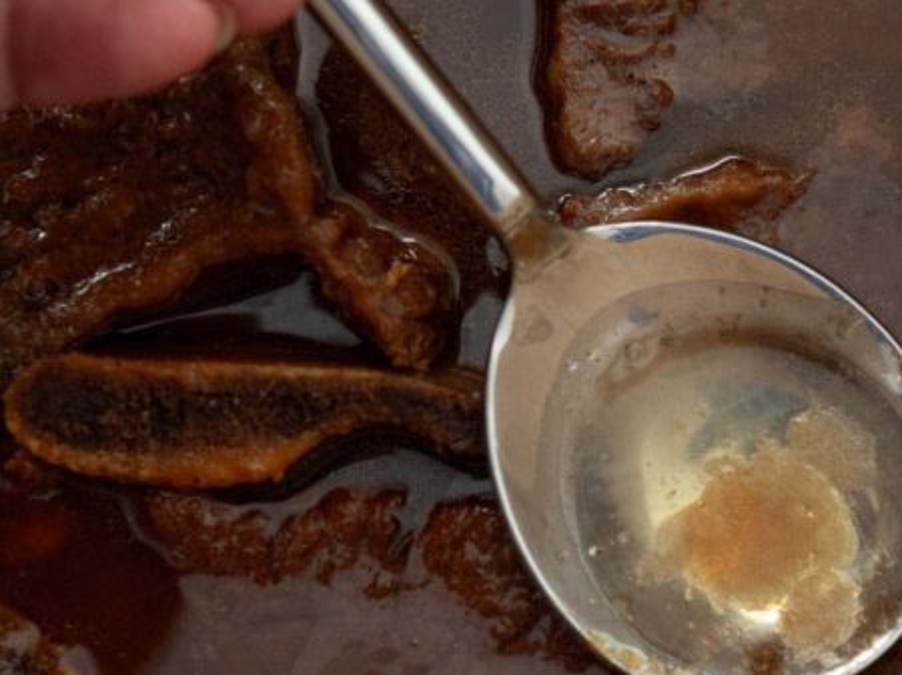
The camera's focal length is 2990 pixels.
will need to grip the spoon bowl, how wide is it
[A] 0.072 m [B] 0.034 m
[A] 0.072 m
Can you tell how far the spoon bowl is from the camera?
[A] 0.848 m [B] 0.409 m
[B] 0.409 m
